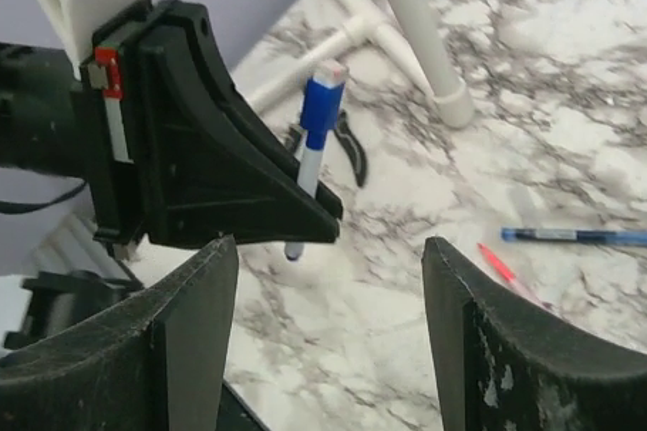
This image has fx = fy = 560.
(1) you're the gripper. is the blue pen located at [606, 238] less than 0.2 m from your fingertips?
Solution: no
